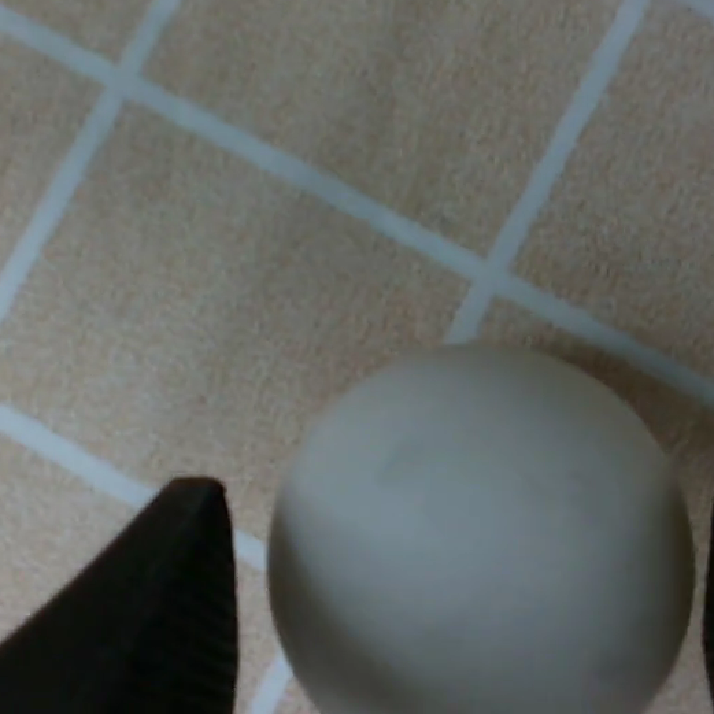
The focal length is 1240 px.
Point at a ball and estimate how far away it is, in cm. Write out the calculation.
Location: (485, 540)
Opposite edges: (272, 529), (690, 529)
Apparent size = 690 - 272 = 418 px
Physical size ~ 3.7 cm
Depth = focal length * physical size / apparent size = 1240 * 3.7 / 418 = 11.0 cm
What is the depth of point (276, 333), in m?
0.14
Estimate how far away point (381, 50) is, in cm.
14.2
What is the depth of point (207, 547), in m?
0.10
